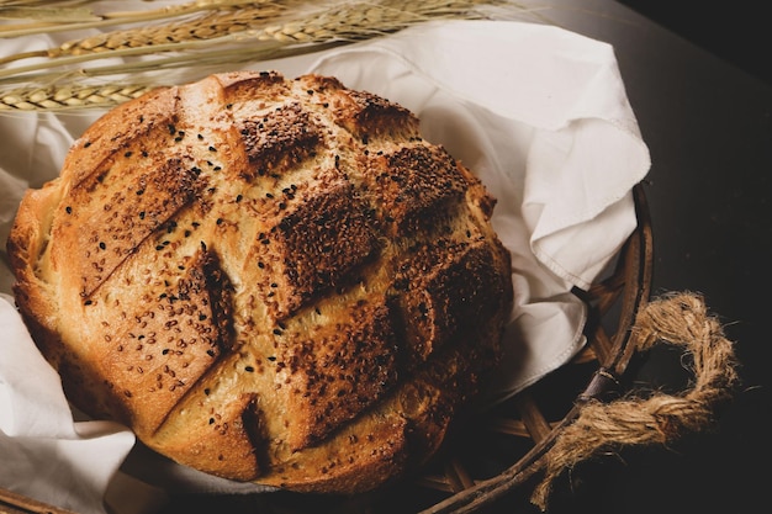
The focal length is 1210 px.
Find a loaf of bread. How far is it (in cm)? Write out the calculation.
Pixel: (266, 279)
Endpoints: (15, 223), (500, 334)
Size in pixels = √((500 − 15)² + (334 − 223)²) = 498 px
True size ≈ 22.5 cm
Depth = focal length × true size ÷ size in pixels = 1210 × 22.5 ÷ 498 = 54.7 cm
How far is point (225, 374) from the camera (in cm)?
53.2
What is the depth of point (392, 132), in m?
0.60
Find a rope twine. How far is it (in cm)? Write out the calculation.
Pixel: (656, 407)
Endpoints: (533, 503), (720, 326)
Size in pixels = √((720 − 533)² + (503 − 326)²) = 257 px
True size ≈ 11.0 cm
Depth = focal length × true size ÷ size in pixels = 1210 × 11.0 ÷ 257 = 51.8 cm
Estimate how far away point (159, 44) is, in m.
0.60
